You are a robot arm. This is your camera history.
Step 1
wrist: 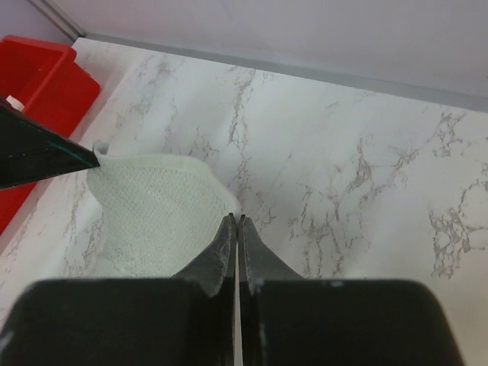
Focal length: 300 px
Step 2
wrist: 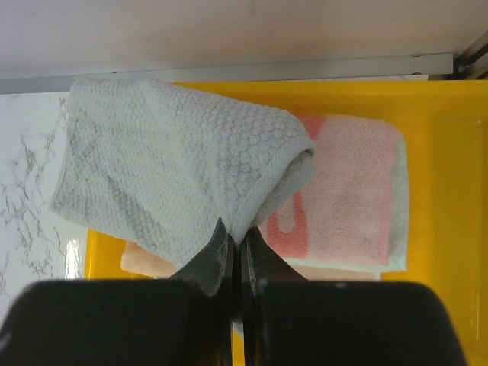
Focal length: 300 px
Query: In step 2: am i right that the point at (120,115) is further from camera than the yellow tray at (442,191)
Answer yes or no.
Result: no
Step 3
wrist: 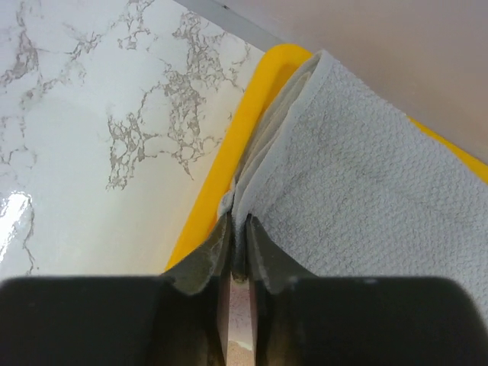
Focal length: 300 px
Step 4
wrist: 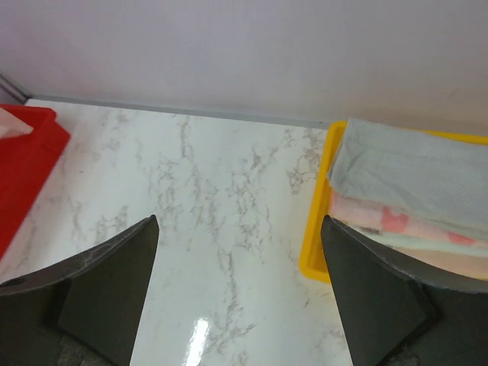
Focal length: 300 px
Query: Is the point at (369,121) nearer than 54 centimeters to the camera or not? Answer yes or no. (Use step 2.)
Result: yes
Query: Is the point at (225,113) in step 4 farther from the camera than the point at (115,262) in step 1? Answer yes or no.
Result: yes
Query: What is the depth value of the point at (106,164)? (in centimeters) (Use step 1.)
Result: 27
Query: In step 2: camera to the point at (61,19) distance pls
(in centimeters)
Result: 25
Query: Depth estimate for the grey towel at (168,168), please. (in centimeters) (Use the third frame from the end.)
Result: 17
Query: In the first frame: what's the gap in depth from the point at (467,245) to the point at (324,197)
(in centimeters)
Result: 6
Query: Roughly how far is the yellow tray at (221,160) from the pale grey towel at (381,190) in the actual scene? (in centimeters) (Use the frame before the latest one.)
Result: 10
